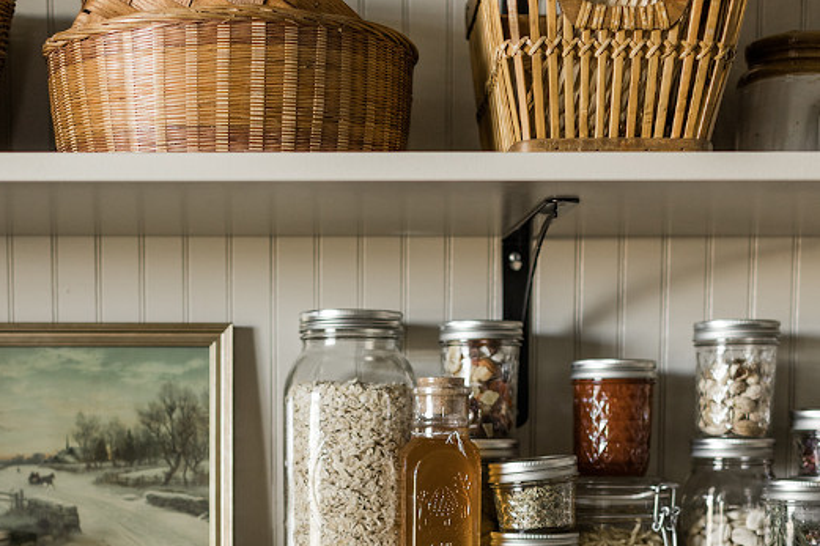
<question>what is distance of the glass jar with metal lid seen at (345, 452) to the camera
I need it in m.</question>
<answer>Around 1.777 meters.</answer>
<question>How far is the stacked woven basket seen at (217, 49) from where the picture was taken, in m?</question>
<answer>Roughly 1.633 meters.</answer>
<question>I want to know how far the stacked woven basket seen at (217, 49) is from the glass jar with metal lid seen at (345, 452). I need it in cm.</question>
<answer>Straight line: 34.3 centimeters.</answer>
